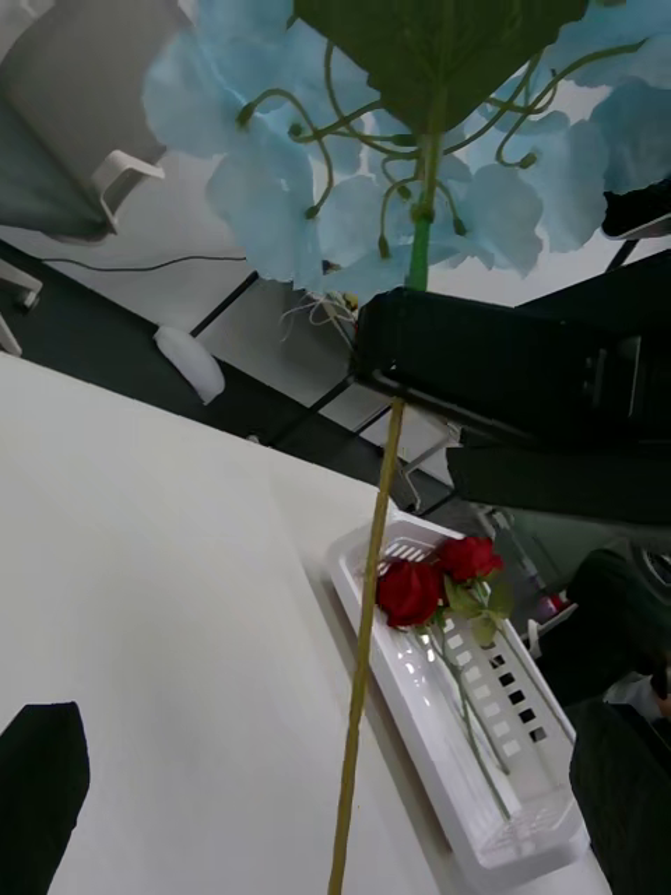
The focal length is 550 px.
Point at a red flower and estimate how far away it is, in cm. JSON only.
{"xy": [406, 595], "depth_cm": 67.8}
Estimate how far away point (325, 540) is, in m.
0.73
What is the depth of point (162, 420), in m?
0.60
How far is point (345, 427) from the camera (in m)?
3.75
